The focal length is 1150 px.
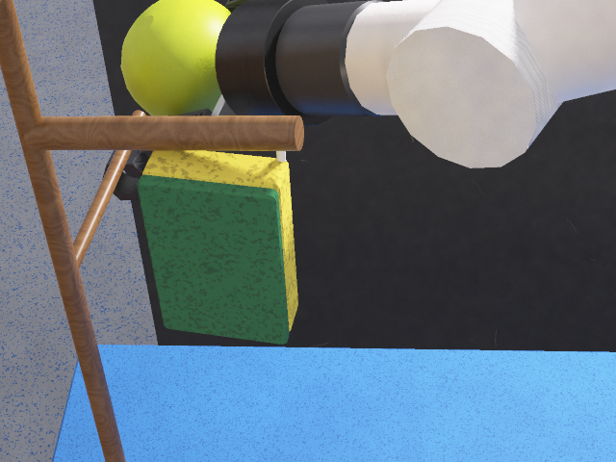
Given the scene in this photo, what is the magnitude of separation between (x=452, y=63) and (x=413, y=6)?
0.198 ft

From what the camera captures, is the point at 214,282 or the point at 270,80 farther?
the point at 270,80

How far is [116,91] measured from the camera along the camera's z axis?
1.012 m

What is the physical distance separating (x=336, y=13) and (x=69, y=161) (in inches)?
63.89

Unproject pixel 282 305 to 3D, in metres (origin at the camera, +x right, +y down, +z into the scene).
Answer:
(-0.011, 0.032, 0.488)

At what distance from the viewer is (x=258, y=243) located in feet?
1.523

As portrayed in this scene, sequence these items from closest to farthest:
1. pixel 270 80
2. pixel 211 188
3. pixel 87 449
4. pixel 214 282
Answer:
pixel 211 188 → pixel 214 282 → pixel 270 80 → pixel 87 449

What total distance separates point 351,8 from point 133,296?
4.446ft

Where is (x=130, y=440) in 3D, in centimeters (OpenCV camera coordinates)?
(-12.5, 14.8, 80.8)

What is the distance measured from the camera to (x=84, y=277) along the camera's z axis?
1.912 m

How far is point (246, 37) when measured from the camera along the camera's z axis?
23.79 inches

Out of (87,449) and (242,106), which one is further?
(87,449)

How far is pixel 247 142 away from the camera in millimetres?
451

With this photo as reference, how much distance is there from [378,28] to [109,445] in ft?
0.873

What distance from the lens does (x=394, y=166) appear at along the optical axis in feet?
3.468

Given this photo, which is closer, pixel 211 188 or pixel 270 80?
pixel 211 188

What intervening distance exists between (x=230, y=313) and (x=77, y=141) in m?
0.099

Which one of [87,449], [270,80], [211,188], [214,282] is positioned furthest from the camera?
[87,449]

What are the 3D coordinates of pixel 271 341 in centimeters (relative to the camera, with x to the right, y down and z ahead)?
(-1.6, 4.8, 50.5)

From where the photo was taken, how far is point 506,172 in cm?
105.6

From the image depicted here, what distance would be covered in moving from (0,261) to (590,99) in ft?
4.047

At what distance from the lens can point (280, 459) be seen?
0.793 metres

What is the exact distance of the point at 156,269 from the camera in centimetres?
48.8
